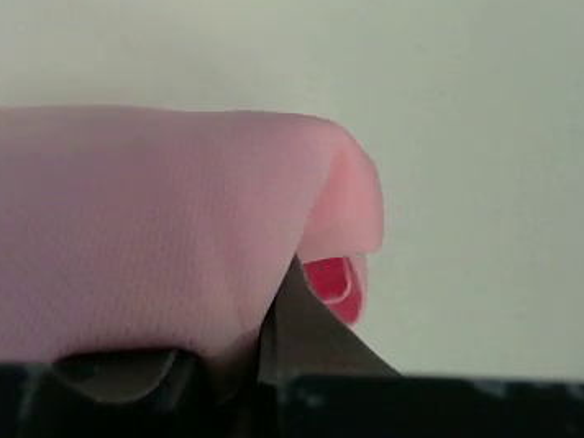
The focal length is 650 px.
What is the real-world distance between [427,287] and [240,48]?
0.672ft

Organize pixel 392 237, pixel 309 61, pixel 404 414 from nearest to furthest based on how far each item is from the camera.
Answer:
pixel 404 414 < pixel 309 61 < pixel 392 237

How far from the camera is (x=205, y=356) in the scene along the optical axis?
8.5 cm

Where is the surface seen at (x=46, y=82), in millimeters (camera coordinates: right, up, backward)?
(-117, 65, -301)

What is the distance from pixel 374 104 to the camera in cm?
41.5

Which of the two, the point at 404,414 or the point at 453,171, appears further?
the point at 453,171

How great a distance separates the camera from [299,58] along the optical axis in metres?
0.382

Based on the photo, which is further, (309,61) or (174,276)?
(309,61)

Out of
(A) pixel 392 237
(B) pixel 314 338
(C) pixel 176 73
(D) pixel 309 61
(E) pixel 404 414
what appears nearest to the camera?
(E) pixel 404 414

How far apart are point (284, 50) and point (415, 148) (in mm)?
118

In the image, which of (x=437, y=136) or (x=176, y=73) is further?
(x=437, y=136)

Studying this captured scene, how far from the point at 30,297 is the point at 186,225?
0.026m

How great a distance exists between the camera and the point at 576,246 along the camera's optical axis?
538mm

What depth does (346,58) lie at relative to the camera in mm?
402

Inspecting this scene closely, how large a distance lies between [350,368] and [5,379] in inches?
1.96

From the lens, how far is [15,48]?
0.293m

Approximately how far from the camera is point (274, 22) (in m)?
0.372

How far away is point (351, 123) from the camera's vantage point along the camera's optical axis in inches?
15.94

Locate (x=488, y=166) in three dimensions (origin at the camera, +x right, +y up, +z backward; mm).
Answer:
(144, 39, -476)

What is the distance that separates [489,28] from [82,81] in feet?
1.014

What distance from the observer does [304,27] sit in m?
0.383

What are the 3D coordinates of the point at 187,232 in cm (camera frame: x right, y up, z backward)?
(-1.7, -0.2, -10.3)
